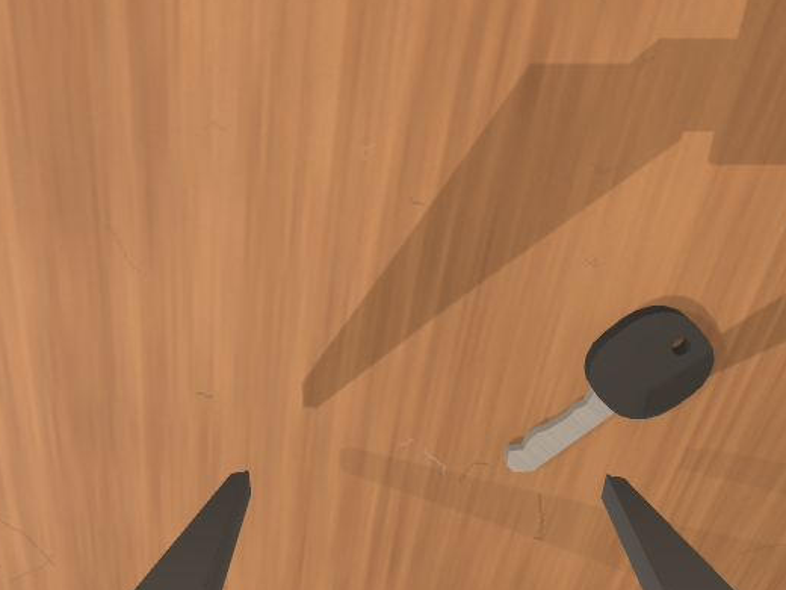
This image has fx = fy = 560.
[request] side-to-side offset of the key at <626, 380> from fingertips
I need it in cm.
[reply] right: 4.2cm
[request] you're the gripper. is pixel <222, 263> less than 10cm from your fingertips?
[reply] yes
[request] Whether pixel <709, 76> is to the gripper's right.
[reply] yes
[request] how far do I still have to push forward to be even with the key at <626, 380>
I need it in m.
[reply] about 0.013m
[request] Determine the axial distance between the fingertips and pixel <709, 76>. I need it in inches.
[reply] about 0.6in
